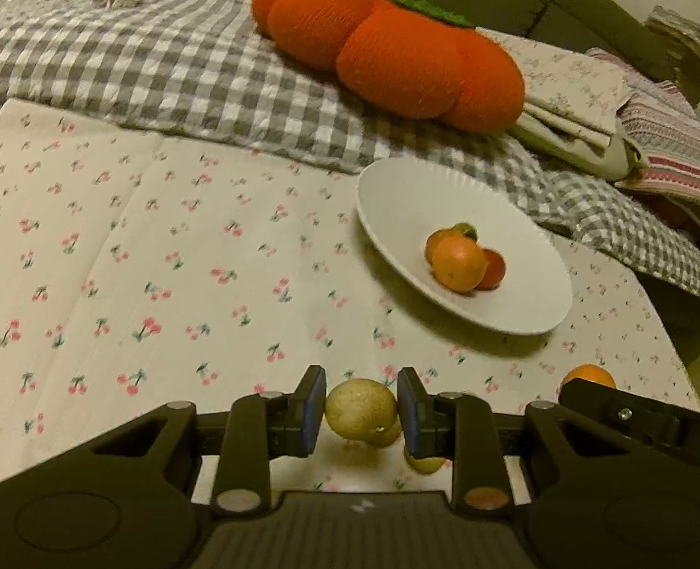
Tell me the distance from the camera to the spot at (x=593, y=340). (Unit: centimetres) No need to be exact. Write numbers in words.
=> thirty-eight centimetres
Find the distance between the orange pumpkin-shaped cushion at (x=390, y=49) and the camera. (Unit: centimetres) No need to be exact. Write numbers in words.
=> thirty-six centimetres
Hey, which is nearer the camera, the spot at (x=488, y=60) or the grey-and-white checked blanket at (x=113, y=61)?
=> the grey-and-white checked blanket at (x=113, y=61)
Which is at a greater distance from the camera, the spot at (x=430, y=426) or the spot at (x=377, y=421)?
=> the spot at (x=377, y=421)
From the camera's point of view, is the spot at (x=449, y=136) more than 68 centimetres away? Write 1 for yes and 0 for no.
=> 0
Which is farther out, the spot at (x=376, y=451) or the spot at (x=680, y=229)?
=> the spot at (x=680, y=229)
Tell me how far it is between the orange pumpkin-shaped cushion at (x=390, y=49) and the grey-and-white checked blanket at (x=113, y=61). (Unit: centimetres) No need to be exact. Write numbers in words.
=> twenty-seven centimetres
